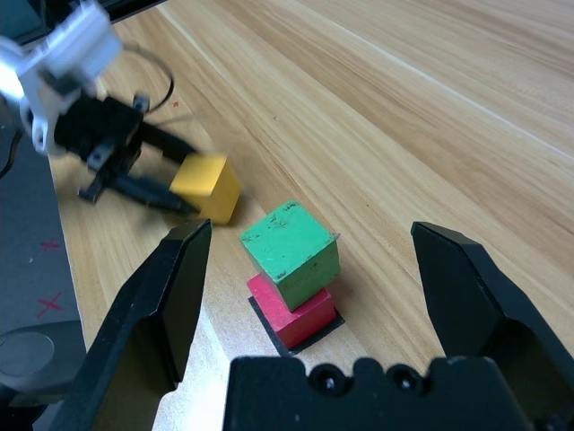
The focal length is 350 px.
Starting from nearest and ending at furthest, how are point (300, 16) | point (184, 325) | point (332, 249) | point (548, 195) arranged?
point (184, 325) → point (332, 249) → point (548, 195) → point (300, 16)

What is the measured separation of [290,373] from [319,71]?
16.14 inches

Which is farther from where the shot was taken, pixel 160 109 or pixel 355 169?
pixel 160 109

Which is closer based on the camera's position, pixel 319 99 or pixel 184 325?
pixel 184 325

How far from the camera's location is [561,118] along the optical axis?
11.97 inches

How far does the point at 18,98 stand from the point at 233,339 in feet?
0.805

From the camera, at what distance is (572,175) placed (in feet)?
0.883

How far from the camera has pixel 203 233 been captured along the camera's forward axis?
0.387 feet

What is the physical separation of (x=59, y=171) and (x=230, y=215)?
230mm

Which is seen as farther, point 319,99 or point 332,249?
point 319,99

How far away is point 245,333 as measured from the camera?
0.249 meters

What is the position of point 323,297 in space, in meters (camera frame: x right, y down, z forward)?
(0.025, 0.050, 0.216)

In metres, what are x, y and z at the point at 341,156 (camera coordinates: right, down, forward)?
(0.055, -0.054, 0.331)

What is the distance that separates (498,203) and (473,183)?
25mm

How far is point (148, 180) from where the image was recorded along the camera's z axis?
0.955 feet

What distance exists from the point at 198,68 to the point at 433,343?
1.411 ft

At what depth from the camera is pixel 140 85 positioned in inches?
18.90

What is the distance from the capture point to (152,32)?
0.570 metres

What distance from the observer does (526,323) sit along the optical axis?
7.6 cm

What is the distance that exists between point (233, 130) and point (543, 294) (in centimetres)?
30.6

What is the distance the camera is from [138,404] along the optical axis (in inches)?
2.98

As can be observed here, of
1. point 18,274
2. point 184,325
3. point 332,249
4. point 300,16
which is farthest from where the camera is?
point 18,274

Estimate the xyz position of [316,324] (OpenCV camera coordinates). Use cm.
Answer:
(2.2, 7.2, 23.2)
